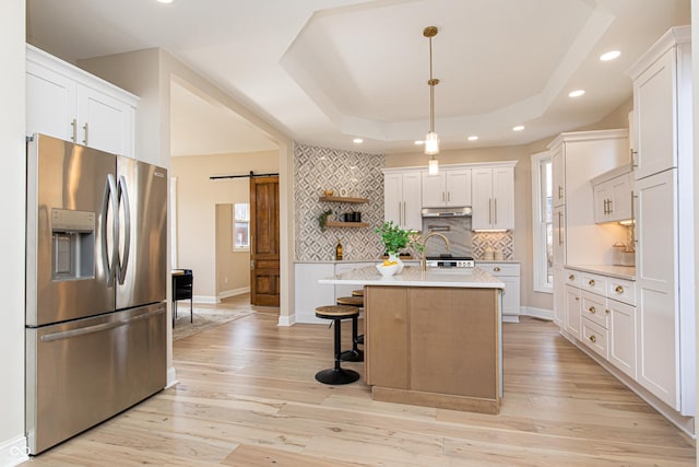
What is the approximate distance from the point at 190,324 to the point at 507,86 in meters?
5.36

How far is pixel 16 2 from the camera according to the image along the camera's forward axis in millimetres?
2027

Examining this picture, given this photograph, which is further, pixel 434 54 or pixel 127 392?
pixel 434 54

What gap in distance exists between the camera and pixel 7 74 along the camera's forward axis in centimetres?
199

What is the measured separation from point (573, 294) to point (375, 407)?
2741mm

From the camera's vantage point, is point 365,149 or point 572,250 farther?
point 365,149

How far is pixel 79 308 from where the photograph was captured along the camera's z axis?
2.26 meters

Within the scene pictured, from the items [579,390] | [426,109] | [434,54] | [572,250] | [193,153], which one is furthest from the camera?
[193,153]

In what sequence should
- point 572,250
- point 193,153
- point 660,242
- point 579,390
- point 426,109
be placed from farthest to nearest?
point 193,153 → point 426,109 → point 572,250 → point 579,390 → point 660,242

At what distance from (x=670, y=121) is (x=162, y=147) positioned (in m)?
3.65

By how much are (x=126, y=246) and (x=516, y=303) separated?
16.6 feet

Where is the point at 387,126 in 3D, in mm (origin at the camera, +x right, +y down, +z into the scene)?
(585, -1662, 5750)

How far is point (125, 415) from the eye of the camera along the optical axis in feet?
8.52

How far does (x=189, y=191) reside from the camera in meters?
7.64

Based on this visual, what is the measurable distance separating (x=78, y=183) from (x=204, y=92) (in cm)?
171

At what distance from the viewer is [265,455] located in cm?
210

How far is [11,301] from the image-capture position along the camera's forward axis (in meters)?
2.00

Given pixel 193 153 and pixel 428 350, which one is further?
pixel 193 153

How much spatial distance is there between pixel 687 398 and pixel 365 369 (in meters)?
2.03

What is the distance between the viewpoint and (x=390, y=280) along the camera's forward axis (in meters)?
2.82

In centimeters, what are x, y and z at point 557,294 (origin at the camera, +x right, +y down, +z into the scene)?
(262, 77, 466)

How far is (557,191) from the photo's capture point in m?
4.50

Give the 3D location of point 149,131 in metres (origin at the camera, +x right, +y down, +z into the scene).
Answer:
(-1.64, -0.83, 3.03)
